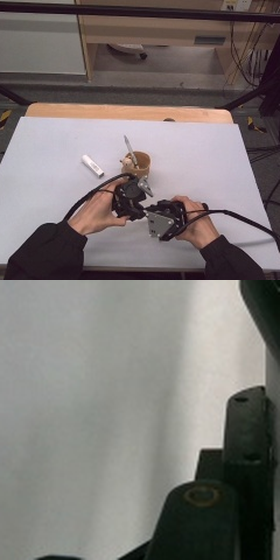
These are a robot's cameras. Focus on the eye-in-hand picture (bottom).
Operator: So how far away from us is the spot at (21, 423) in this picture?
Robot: 12.6 centimetres
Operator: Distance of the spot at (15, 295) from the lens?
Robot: 12.7 centimetres
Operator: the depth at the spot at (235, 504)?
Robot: 6.8 centimetres
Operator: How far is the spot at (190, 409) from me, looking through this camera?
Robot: 14.5 centimetres
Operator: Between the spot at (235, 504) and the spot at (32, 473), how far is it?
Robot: 7.1 centimetres
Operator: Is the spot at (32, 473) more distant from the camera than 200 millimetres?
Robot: no
